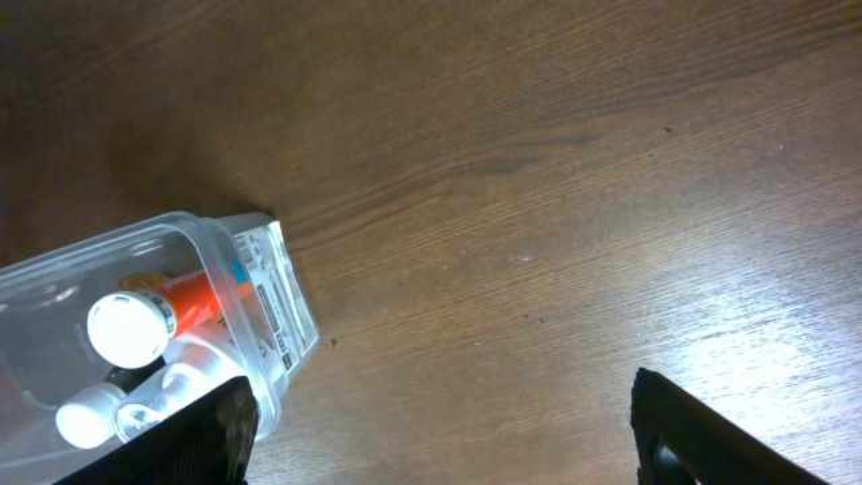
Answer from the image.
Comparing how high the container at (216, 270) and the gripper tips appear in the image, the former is higher.
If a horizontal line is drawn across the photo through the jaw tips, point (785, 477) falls below it.
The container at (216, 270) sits 16.9 cm from the gripper's fingertips.
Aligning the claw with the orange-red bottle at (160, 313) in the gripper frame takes 11.6 cm to the left and 3.6 cm down.
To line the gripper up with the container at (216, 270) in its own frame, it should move 10.9 cm to the left and 3.5 cm down.
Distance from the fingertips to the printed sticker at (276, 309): 20.0 cm.
